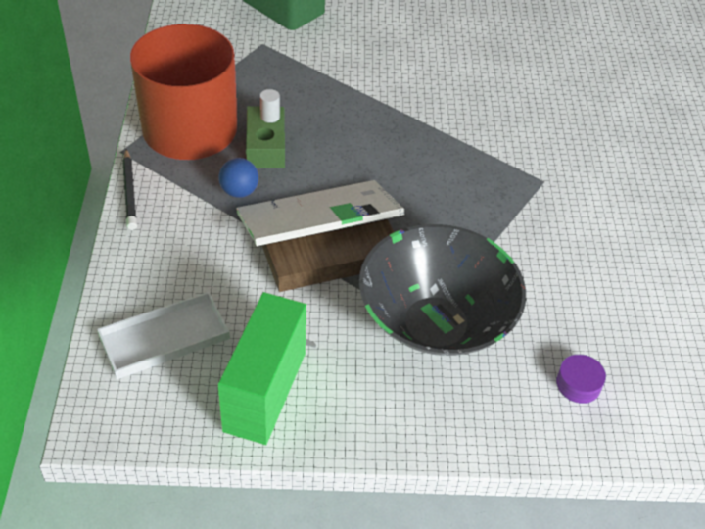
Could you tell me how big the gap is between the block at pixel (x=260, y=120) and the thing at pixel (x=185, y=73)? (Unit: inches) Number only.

0.5

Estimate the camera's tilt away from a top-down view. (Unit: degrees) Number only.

41

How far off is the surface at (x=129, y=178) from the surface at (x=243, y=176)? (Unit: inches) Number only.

5.1

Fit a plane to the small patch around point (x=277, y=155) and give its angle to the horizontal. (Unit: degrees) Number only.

90

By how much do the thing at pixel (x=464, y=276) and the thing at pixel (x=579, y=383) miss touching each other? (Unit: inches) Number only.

2.4

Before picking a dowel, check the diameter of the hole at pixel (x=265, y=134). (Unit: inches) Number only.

0.8

